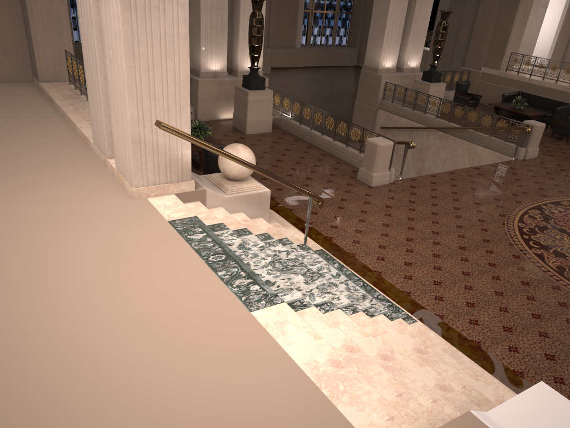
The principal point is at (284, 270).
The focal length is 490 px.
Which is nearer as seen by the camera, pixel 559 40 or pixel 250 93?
pixel 250 93

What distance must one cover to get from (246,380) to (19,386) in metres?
1.41

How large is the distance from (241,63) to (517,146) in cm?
694

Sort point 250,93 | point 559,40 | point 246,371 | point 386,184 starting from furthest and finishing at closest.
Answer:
point 559,40 → point 250,93 → point 386,184 → point 246,371

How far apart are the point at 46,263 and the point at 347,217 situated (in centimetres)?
490

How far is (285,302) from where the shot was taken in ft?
13.4

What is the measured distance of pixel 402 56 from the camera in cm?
1517

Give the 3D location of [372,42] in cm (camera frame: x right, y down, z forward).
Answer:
(263, -684, 1471)

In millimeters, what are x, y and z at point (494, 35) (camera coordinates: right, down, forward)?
(7078, -7908, 16563)

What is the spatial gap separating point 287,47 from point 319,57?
159 cm

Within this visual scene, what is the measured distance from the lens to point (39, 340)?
3.43m

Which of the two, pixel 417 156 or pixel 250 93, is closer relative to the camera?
pixel 250 93

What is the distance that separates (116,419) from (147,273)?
1639 millimetres

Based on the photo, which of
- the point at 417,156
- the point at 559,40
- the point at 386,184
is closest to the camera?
the point at 386,184

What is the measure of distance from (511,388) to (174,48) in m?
4.82

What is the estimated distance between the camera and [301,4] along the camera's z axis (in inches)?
774

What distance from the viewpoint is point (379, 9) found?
1421 cm

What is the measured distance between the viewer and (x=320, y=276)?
17.9 ft

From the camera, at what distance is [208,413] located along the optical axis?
2994mm

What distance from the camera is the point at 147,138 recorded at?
5338mm

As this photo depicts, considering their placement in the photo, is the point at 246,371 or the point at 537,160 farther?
the point at 537,160

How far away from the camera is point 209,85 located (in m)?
11.9

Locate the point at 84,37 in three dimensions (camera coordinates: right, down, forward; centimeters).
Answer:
(-242, -281, 591)
